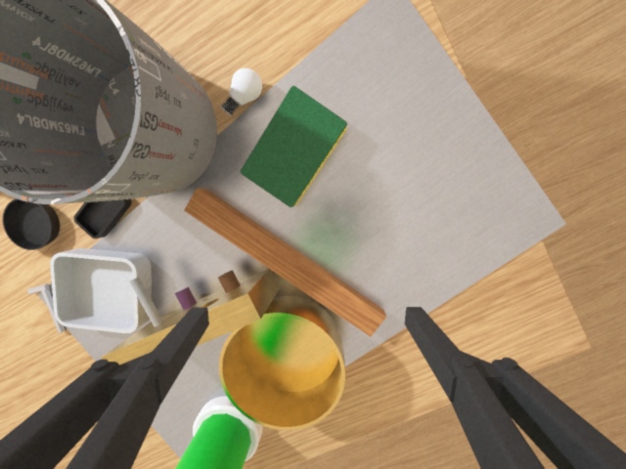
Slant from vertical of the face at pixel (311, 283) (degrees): 90
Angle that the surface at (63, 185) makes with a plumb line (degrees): 1
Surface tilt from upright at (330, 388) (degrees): 3
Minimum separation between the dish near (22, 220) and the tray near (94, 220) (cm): 3.1
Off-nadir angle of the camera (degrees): 10
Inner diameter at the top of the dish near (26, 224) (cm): 6.4
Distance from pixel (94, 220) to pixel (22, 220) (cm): 10.4
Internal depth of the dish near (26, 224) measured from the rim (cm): 1.2
